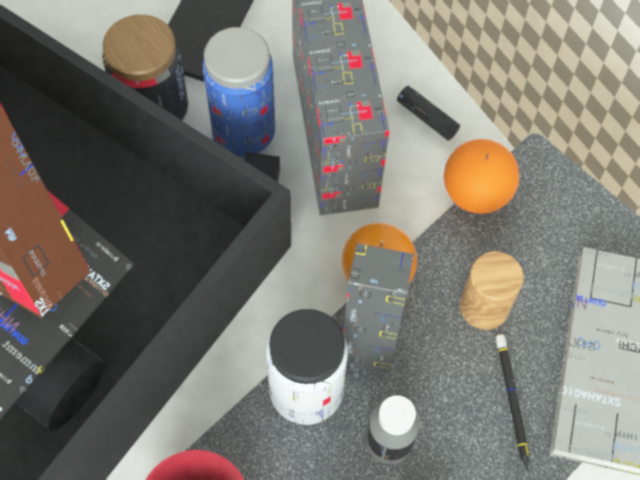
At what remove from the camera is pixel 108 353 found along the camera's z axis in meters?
1.068

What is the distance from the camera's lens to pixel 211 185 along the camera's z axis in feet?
3.582

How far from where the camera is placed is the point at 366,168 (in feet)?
3.470

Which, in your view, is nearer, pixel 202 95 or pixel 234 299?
pixel 234 299

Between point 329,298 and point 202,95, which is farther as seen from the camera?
point 202,95

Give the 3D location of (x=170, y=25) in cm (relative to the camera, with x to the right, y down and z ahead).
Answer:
(-16.1, -23.1, 121.8)

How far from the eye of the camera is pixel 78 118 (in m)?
1.174

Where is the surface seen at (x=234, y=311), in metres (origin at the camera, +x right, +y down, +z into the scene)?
(-0.081, 0.068, 1.075)

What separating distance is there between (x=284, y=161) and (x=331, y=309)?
0.554 feet

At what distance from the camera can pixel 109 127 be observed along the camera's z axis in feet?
3.744

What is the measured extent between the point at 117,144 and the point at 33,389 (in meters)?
0.294

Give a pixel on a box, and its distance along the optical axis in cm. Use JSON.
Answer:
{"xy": [340, 103], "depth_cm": 101.1}

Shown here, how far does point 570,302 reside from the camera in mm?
1098

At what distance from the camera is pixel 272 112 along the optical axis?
44.10 inches

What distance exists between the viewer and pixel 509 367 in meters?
1.061

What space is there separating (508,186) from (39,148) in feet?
1.560

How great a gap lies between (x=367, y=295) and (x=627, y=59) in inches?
25.21

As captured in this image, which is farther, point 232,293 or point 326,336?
point 232,293
